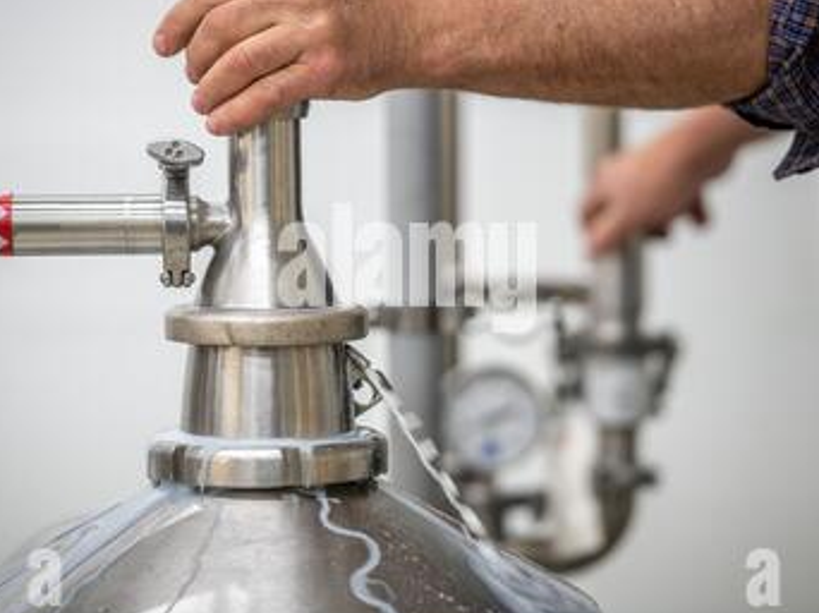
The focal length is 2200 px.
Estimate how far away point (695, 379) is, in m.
2.280
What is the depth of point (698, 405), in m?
2.282
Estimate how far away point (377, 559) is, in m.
0.740
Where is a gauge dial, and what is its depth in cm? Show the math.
Location: (489, 417)
Endpoints: (460, 468), (518, 374)
Size in pixels = √((518 − 460)² + (468 − 374)²) = 110 px
Physical size ≈ 9.0 cm
Distance from the camera = focal length × physical size ÷ size in pixels = 2200 × 9.0 ÷ 110 = 180.0 cm
